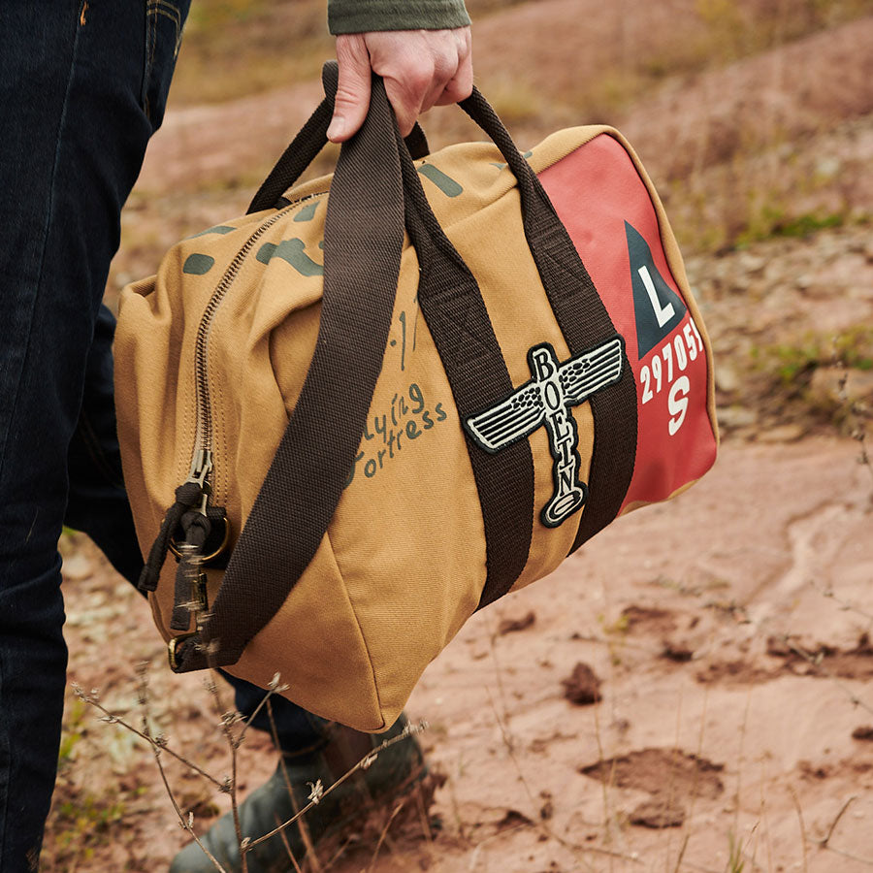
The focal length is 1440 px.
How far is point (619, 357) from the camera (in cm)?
111.1
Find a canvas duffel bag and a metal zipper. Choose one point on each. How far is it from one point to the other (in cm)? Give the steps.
Canvas duffel bag: at (402, 402), depth ≈ 101.9 cm
Metal zipper: at (203, 372), depth ≈ 102.1 cm
Offset in the image plane ≈ 14.3 cm
Depth offset = 102.1 − 101.9 = 0.2 cm
Total distance = √(offset in the image plane² + depth offset²) = √(14.3² + 0.2²) = 14.3 cm
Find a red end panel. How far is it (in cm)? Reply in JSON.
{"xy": [638, 311], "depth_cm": 114.0}
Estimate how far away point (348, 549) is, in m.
0.992
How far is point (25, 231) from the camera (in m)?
0.961
